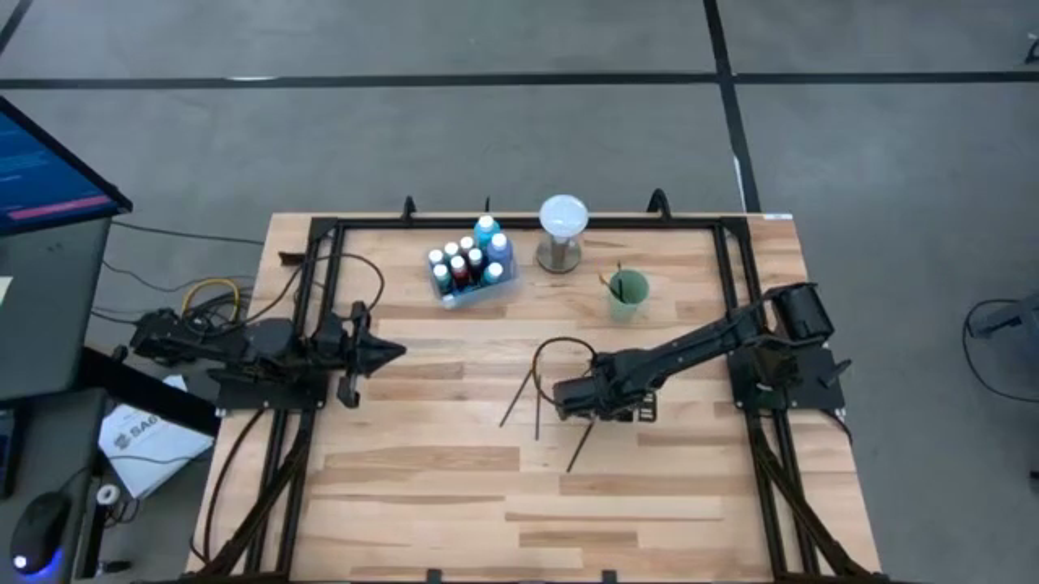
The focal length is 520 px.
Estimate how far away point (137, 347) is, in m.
0.900
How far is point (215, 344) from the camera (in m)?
0.865
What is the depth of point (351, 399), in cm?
80.1
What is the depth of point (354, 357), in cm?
84.0
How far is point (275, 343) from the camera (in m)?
0.772
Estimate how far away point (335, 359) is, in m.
0.828
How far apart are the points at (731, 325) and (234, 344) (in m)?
0.774
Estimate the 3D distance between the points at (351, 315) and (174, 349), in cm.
35.4
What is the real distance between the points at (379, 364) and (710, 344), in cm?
52.4
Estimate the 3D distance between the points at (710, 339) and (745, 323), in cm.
5.0
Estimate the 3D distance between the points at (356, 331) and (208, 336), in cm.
24.8
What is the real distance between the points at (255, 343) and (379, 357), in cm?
18.5
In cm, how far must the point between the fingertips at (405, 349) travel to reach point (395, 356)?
1.9
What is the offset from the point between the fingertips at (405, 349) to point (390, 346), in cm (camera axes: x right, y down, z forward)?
-2.3, -0.6, -0.6
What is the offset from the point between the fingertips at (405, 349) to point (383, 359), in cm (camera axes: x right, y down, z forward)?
-3.4, 1.6, -0.5
